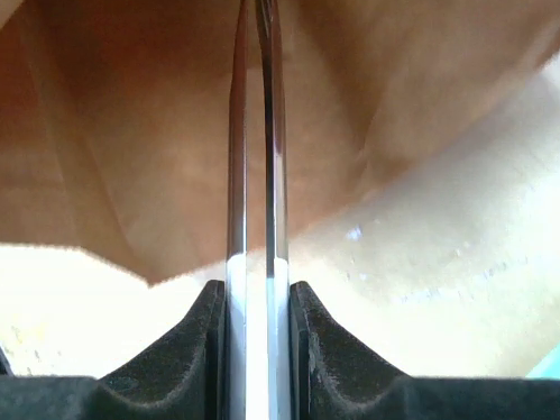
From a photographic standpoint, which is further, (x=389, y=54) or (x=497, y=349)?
(x=389, y=54)

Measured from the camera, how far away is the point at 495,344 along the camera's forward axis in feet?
0.729

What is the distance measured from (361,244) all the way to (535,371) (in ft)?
0.317

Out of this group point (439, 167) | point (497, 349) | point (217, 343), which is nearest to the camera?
point (217, 343)

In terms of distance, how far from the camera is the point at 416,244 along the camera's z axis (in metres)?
0.241

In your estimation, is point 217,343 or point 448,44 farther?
point 448,44

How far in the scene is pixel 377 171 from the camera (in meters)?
0.252

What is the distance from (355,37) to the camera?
0.839 ft

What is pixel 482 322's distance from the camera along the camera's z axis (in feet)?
0.741

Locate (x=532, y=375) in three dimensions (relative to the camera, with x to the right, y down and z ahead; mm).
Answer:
(111, 73, 212)

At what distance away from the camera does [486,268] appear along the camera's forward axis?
0.229 m

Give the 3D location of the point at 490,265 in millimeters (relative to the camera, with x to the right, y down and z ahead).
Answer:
(99, 26, 229)

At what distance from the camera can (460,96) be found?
0.244 m

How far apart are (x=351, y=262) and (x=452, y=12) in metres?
0.131

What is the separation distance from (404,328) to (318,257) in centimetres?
5.6

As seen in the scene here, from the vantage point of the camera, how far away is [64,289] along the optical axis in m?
0.300

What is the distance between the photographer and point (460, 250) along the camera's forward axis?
0.234 meters

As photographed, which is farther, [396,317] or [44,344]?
[44,344]

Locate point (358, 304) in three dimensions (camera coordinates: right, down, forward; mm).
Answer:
(39, 48, 244)

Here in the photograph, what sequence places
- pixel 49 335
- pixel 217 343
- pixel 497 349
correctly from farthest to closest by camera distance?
pixel 49 335
pixel 497 349
pixel 217 343

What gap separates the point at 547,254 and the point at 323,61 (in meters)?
0.145

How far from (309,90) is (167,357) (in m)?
0.200

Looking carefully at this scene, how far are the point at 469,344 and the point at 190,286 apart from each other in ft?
0.488
